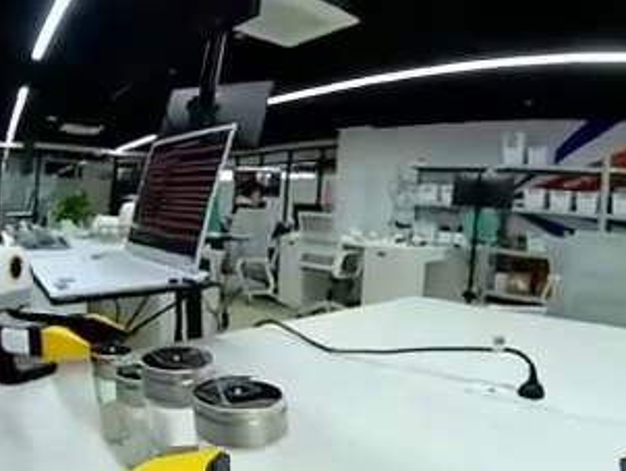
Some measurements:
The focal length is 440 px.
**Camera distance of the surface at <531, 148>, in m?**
Around 4.883 m

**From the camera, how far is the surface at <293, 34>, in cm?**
Around 355.4 cm

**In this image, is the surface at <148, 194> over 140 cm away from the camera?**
No

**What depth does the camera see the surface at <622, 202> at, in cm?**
Around 404.4 cm

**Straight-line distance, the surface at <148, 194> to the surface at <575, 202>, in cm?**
Around 495.7 cm

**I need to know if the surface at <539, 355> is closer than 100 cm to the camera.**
Yes

